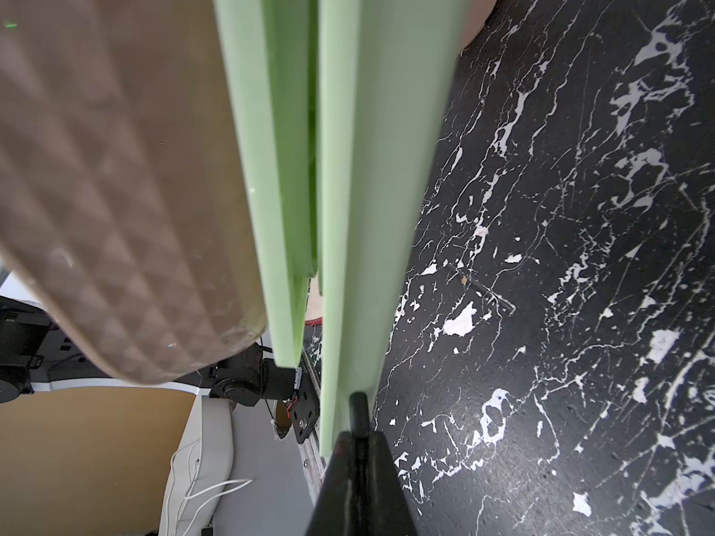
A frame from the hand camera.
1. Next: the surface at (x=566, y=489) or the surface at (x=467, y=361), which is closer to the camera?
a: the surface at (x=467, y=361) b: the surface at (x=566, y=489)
b
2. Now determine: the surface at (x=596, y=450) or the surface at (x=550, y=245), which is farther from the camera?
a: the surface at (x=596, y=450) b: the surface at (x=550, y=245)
b
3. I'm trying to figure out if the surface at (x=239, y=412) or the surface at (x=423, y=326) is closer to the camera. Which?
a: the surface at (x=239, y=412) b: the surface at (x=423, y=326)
b
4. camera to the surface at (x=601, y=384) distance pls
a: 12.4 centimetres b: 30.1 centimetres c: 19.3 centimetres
c
